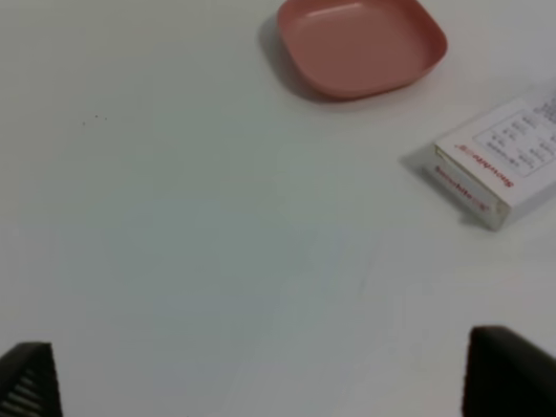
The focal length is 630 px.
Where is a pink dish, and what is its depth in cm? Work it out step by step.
Location: (362, 39)
Opposite edges: (288, 54), (436, 23)
Span in the image = sqrt((436 - 288)**2 + (54 - 23)**2) = 151 px
Actual span ~ 13.2 cm
Depth = focal length * actual span / span in the image = 630 * 13.2 / 151 = 55.1 cm
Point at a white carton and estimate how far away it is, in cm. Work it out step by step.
Location: (503, 163)
Opposite edges: (478, 117), (530, 210)
Span in the image = sqrt((530 - 478)**2 + (210 - 117)**2) = 107 px
Actual span ~ 8.0 cm
Depth = focal length * actual span / span in the image = 630 * 8.0 / 107 = 47.1 cm
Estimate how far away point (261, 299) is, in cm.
40.9
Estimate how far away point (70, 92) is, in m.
0.535
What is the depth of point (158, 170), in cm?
48.0
